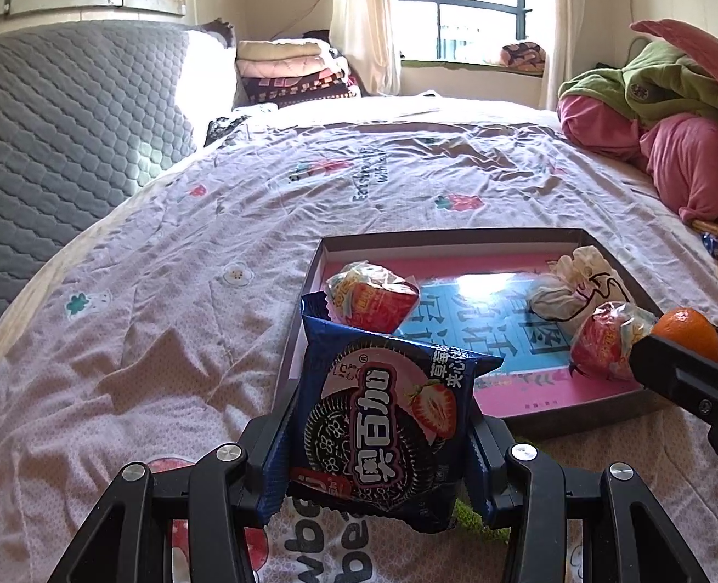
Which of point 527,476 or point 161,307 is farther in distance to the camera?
point 161,307

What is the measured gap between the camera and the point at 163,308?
0.304m

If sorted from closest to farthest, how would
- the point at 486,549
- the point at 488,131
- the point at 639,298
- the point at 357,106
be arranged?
the point at 486,549, the point at 639,298, the point at 488,131, the point at 357,106

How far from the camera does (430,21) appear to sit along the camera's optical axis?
2496 mm

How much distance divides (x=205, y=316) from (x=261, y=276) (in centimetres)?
7.8

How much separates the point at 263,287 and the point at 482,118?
0.968 metres

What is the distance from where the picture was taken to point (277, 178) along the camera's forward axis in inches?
21.87

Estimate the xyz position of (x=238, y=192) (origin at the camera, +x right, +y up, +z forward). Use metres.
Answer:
(-0.205, 0.168, 0.534)

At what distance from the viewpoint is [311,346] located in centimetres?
9.9

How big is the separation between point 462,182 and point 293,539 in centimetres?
53.0

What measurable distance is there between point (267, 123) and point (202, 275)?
2.724ft

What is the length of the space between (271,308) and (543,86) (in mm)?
3069

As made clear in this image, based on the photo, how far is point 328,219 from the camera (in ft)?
1.463

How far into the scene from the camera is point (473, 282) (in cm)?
31.0

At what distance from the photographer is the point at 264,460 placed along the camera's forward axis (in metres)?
0.075

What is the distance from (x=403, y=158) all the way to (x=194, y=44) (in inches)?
46.17

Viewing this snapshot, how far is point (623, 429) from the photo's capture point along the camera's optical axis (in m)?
0.163

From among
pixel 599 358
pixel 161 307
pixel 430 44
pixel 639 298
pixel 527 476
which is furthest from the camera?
pixel 430 44

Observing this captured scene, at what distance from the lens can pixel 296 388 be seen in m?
0.103

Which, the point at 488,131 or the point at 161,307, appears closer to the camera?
the point at 161,307

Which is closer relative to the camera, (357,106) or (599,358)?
(599,358)

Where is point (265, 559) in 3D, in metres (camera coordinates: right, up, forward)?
(-0.054, -0.143, 0.135)

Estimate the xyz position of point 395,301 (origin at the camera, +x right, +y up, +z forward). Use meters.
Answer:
(0.026, -0.007, 0.240)
